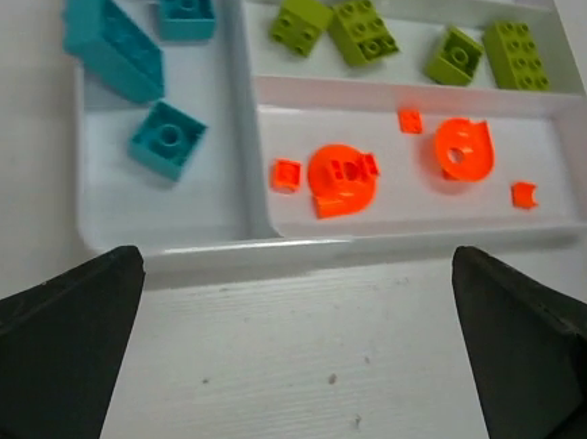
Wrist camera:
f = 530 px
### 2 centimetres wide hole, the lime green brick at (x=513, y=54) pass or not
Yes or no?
no

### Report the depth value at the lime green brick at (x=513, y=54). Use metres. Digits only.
0.408

